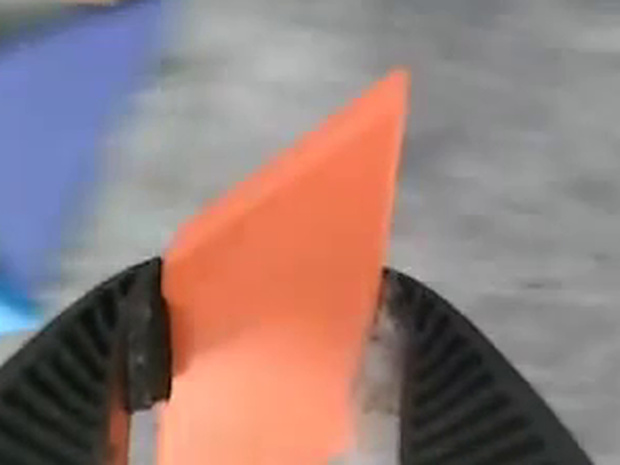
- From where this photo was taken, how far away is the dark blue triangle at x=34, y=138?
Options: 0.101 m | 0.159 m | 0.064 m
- 0.159 m
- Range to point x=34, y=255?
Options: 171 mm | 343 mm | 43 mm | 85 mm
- 171 mm
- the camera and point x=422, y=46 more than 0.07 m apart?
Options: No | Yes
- Yes
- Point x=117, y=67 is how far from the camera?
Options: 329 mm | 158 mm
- 158 mm
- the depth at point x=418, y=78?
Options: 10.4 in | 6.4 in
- 6.4 in
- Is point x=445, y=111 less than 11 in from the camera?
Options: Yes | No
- Yes
